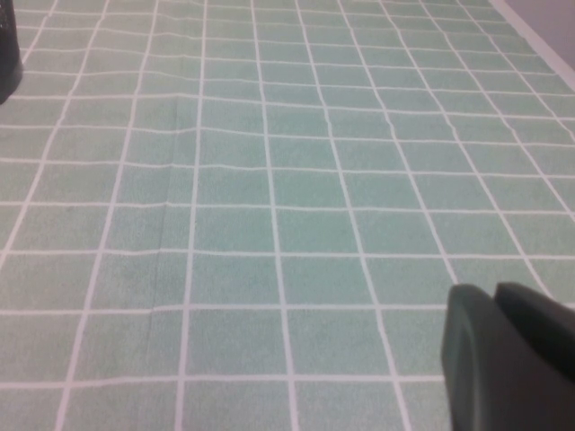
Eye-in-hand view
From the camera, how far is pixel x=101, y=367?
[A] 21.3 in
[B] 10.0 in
[B] 10.0 in
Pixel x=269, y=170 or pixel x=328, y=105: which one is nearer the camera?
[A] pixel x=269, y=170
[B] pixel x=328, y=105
[A] pixel x=269, y=170
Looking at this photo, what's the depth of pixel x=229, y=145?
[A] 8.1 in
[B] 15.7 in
[B] 15.7 in
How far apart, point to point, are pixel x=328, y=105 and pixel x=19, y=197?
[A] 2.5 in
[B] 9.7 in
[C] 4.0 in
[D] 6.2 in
[B] 9.7 in
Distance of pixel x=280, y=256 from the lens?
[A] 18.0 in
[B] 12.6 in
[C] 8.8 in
[B] 12.6 in
